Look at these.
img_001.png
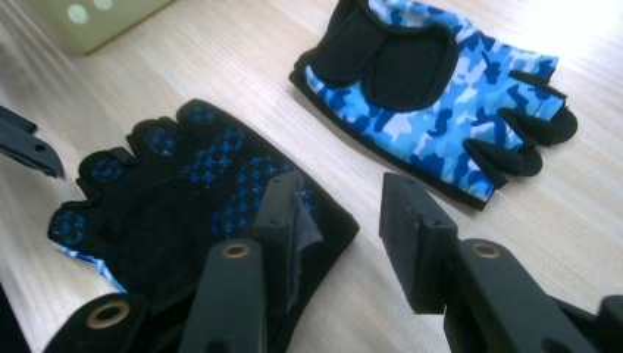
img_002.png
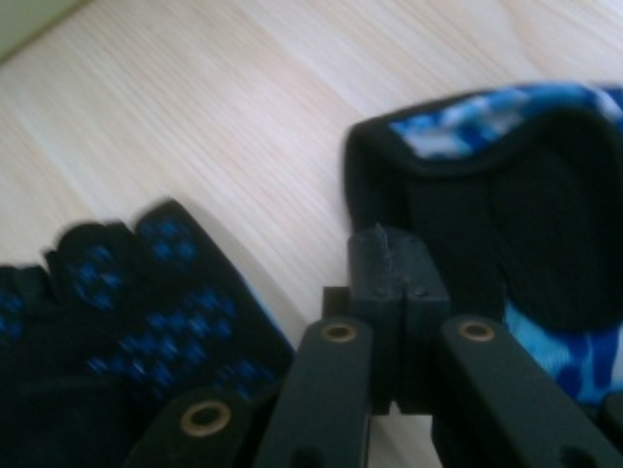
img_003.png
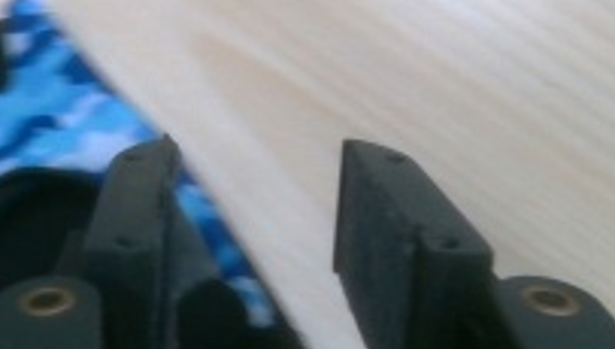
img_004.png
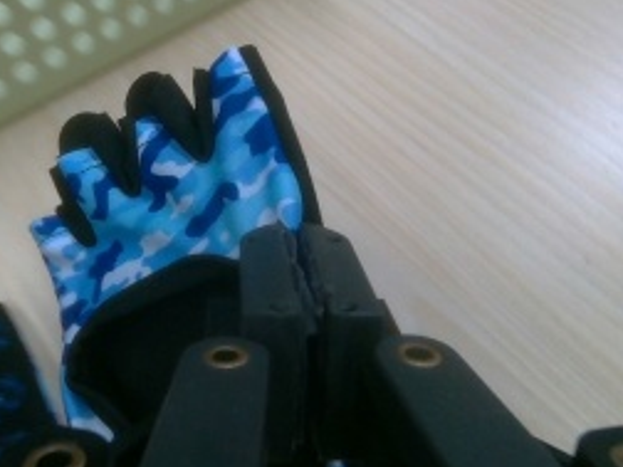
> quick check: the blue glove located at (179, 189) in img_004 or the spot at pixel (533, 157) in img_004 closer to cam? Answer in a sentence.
From the camera's viewpoint, the closer of the blue glove located at (179, 189) in img_004 and the spot at pixel (533, 157) in img_004 is the blue glove located at (179, 189) in img_004.
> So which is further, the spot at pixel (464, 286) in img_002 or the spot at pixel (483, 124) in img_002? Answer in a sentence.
Checking the spot at pixel (464, 286) in img_002 against the spot at pixel (483, 124) in img_002, the farther from the camera turns out to be the spot at pixel (483, 124) in img_002.
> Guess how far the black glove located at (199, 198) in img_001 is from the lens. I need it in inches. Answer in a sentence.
The black glove located at (199, 198) in img_001 lies at roughly 5.1 inches from the camera.
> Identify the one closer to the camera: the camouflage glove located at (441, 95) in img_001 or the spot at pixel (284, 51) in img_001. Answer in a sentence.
In the comparison between the camouflage glove located at (441, 95) in img_001 and the spot at pixel (284, 51) in img_001, the closer to the camera is the camouflage glove located at (441, 95) in img_001.
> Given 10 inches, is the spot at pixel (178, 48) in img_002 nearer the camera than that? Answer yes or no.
yes
